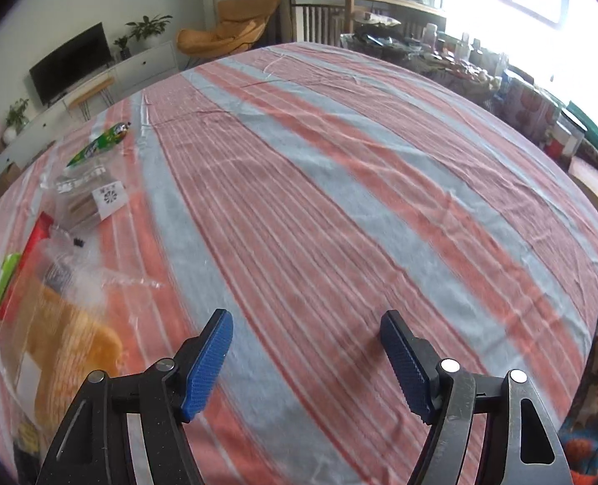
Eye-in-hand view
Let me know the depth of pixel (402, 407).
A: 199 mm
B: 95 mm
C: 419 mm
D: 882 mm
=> B
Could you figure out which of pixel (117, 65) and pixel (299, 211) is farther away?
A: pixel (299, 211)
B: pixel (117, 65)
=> B
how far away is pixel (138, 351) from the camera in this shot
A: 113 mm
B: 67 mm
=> A
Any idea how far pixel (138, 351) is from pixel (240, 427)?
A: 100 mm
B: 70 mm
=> B
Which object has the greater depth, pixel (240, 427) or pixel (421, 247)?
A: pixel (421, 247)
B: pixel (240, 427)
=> A
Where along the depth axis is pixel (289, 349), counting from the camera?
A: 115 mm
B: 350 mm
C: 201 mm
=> A
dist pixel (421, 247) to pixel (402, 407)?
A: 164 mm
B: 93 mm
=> B
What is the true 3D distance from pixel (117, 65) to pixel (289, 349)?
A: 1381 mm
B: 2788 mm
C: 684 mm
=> B
